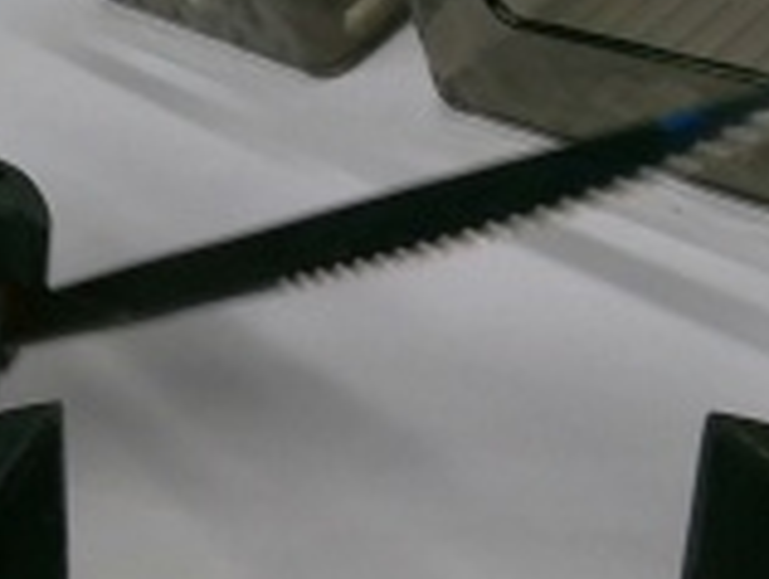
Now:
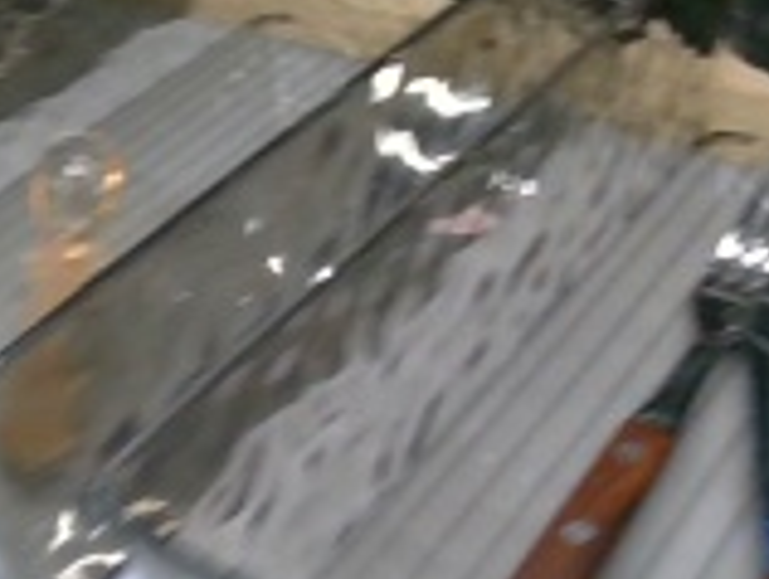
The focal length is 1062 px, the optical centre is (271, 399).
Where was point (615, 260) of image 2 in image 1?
out of view
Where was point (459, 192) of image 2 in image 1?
out of view
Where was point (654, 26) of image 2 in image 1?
out of view
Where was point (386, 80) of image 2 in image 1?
out of view
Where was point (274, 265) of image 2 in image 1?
out of view
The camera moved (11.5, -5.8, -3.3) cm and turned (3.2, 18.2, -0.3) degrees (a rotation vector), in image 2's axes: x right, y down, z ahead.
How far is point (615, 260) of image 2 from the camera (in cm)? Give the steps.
Match in image 1: out of view, so can't triangulate
Depth ≈ 30.2 cm
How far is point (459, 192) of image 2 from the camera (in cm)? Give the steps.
Match in image 1: out of view, so can't triangulate
Depth ≈ 22.4 cm
